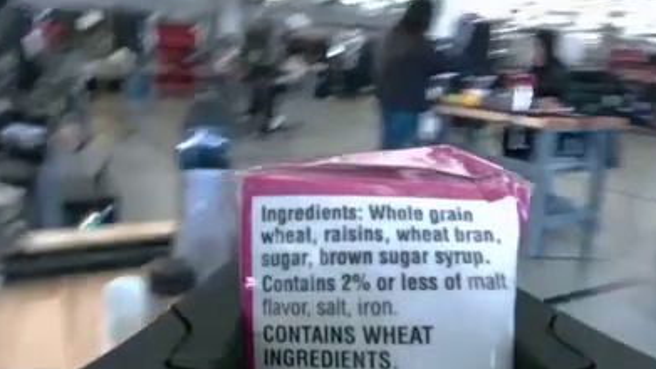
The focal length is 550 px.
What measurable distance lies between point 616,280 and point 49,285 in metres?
3.156

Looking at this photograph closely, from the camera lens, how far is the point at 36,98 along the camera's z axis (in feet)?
1.266

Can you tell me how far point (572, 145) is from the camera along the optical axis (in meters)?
3.540

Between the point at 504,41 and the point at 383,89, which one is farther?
the point at 504,41

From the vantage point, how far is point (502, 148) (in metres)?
3.647

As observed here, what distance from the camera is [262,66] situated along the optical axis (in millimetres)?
5347

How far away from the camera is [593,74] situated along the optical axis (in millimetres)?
3628

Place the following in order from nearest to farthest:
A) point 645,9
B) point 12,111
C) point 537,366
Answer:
point 537,366, point 12,111, point 645,9

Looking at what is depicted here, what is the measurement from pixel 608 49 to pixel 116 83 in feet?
13.833

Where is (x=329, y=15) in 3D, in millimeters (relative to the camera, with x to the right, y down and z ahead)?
(9, -1641, 5277)

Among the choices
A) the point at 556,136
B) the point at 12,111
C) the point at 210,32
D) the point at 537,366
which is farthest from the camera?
the point at 210,32

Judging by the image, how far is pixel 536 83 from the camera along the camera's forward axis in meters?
3.548

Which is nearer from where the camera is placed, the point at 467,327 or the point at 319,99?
the point at 467,327

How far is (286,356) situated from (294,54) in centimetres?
545.2

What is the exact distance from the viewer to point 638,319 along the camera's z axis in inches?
103.86

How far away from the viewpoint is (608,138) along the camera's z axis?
3.566 metres

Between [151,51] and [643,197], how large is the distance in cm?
464.5

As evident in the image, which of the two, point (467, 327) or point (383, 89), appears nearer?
point (467, 327)

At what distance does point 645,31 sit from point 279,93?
3.143 metres

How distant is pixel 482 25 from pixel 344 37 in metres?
1.592

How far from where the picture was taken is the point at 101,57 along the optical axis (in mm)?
5021

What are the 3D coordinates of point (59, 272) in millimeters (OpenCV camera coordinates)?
(-346, 113, 684)

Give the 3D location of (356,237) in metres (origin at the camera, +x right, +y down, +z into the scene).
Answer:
(0.004, 0.007, 0.074)
